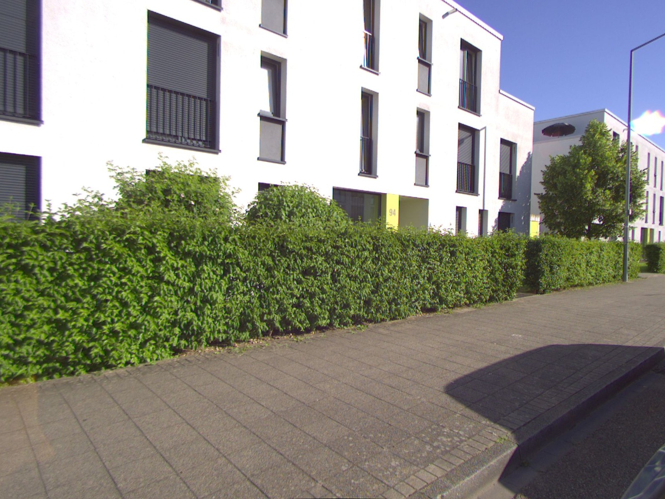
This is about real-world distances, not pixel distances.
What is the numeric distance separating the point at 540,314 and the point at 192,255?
6.32m

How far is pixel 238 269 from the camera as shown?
502cm

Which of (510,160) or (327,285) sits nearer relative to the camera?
(327,285)

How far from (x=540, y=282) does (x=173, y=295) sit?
9711 millimetres

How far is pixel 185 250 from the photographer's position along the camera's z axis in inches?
181

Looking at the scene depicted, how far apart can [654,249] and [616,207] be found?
6.41 metres

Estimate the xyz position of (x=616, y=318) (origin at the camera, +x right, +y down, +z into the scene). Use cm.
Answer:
(526, 122, 755)

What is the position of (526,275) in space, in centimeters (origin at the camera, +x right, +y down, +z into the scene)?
(453, 58, 955)

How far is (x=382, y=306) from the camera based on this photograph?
6.78 m

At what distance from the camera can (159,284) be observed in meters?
4.45

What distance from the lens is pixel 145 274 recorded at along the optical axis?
169 inches

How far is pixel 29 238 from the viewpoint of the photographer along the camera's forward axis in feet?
12.0

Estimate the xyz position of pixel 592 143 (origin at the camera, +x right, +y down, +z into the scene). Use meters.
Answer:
(10.89, -4.28, 17.06)

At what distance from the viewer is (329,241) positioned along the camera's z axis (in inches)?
227

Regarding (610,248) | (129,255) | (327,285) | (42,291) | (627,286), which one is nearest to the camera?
(42,291)

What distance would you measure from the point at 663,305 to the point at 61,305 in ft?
37.8

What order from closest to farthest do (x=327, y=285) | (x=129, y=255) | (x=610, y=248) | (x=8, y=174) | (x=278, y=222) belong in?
(x=129, y=255), (x=278, y=222), (x=327, y=285), (x=8, y=174), (x=610, y=248)

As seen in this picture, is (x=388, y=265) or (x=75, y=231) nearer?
(x=75, y=231)

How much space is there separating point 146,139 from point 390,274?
5.10 metres

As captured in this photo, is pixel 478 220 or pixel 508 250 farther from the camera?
pixel 478 220

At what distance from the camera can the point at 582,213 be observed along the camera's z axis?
16384 mm

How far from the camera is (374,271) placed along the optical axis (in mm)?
6609

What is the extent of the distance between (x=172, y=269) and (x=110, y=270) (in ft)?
2.10
